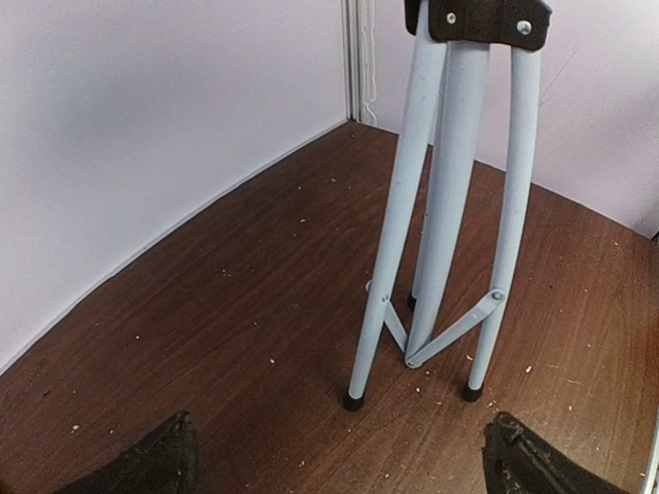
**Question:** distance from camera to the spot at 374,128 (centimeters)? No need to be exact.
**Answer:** 72

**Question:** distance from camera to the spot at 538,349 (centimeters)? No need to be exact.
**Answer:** 33

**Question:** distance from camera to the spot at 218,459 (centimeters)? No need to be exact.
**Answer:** 27

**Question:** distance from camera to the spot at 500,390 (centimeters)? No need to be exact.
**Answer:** 31

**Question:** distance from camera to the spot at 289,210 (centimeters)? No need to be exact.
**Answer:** 52

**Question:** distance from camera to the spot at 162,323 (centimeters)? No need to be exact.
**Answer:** 39

